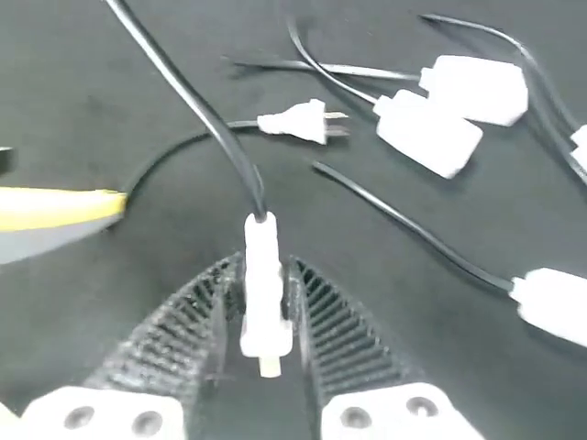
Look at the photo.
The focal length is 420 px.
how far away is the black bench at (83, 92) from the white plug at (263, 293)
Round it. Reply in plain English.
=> As the crow flies, the white plug at (263, 293) to the black bench at (83, 92) is 0.24 m.
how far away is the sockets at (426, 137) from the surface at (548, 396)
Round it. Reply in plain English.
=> As the crow flies, the surface at (548, 396) to the sockets at (426, 137) is 0.15 m.
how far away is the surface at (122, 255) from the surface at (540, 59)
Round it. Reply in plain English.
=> As the crow flies, the surface at (540, 59) to the surface at (122, 255) is 0.29 m.
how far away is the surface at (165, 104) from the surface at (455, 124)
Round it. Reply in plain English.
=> As the crow flies, the surface at (455, 124) to the surface at (165, 104) is 0.19 m.
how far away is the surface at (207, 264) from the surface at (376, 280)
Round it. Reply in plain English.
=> As the crow flies, the surface at (376, 280) to the surface at (207, 264) is 0.10 m.
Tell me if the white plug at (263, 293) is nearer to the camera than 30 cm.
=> Yes.
